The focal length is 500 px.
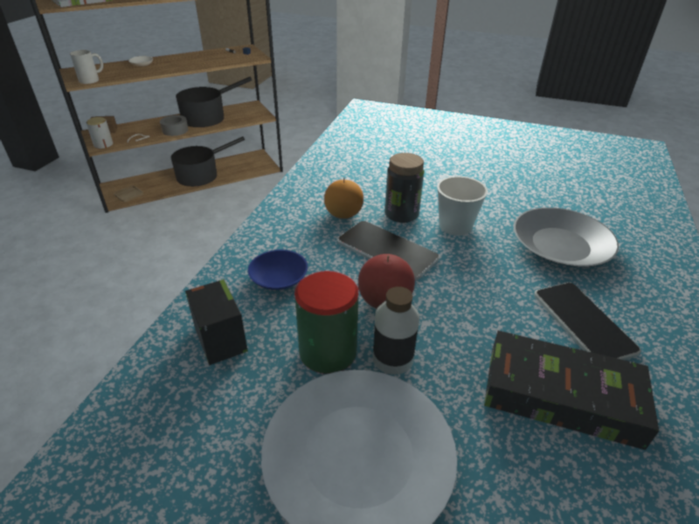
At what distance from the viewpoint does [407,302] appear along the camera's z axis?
1.822 ft

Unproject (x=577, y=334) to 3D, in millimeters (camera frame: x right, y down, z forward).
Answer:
(303, 96, 658)

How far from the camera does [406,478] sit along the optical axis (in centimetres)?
50.5

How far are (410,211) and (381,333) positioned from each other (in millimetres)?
327

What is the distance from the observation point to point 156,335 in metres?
0.657

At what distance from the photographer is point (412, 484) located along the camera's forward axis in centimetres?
49.8

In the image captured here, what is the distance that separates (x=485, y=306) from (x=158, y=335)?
0.451 m

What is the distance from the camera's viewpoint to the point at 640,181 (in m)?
0.995

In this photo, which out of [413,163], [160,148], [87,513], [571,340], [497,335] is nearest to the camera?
[87,513]

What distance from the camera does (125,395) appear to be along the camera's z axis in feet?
1.915

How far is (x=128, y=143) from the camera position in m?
2.091

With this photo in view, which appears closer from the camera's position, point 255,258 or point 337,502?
point 337,502

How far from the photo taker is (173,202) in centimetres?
225.5

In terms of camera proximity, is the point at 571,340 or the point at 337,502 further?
the point at 571,340

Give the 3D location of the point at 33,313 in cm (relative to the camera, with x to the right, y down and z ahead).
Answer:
(-108.1, 17.5, 169.6)

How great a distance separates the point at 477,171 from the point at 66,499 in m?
0.865

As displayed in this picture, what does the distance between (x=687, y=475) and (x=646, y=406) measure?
76 mm

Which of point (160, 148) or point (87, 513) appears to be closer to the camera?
point (87, 513)

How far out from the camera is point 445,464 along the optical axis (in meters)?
0.507

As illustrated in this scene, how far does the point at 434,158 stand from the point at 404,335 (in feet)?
1.937

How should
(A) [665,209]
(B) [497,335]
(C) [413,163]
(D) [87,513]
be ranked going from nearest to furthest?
(D) [87,513] < (B) [497,335] < (C) [413,163] < (A) [665,209]

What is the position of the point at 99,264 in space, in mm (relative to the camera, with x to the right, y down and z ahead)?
(-962, 8, 1905)

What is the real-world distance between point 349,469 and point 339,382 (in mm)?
104
